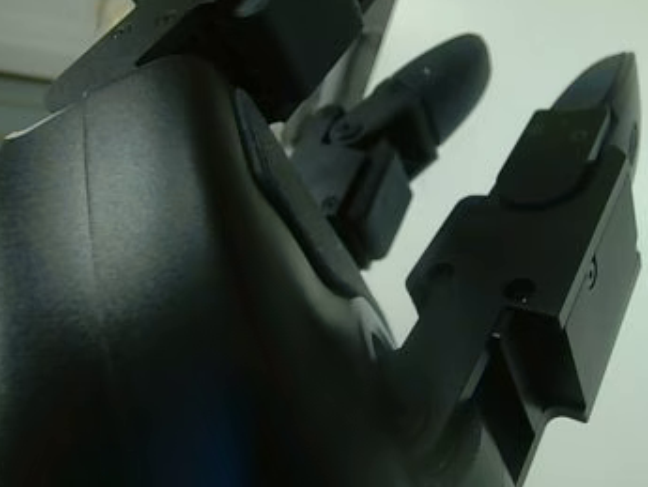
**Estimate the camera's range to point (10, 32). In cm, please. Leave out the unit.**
381.8

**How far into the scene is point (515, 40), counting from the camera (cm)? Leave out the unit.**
40.5

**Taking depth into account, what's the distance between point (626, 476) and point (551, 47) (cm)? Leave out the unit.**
28.4

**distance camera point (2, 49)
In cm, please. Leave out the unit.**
388.3

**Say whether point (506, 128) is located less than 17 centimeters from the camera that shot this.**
No

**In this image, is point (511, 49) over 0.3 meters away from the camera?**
Yes

